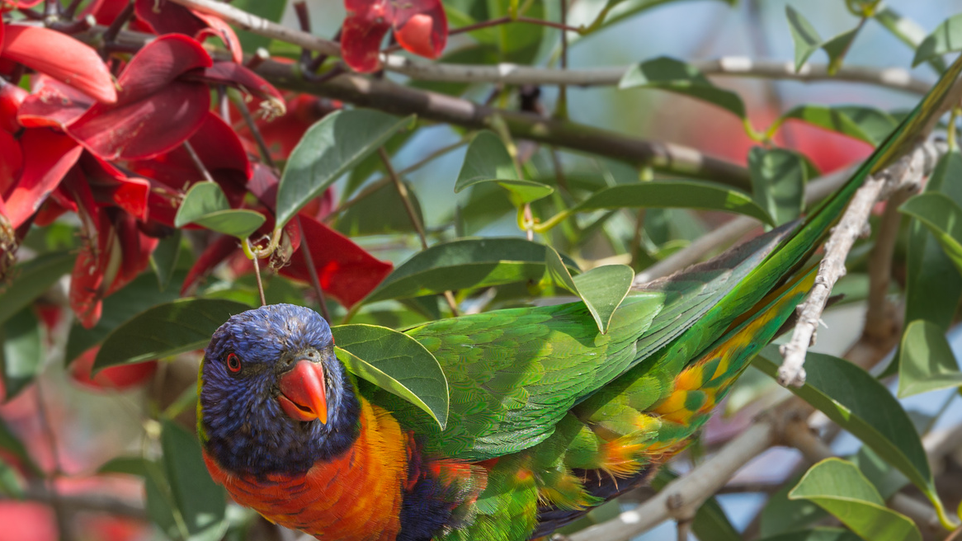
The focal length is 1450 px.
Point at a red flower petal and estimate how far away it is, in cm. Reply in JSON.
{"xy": [60, 59], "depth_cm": 37.2}
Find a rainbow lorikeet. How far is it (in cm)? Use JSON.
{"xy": [503, 405], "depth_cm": 40.5}
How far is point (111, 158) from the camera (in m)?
0.381
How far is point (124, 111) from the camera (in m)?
0.380
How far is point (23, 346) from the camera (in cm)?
50.7
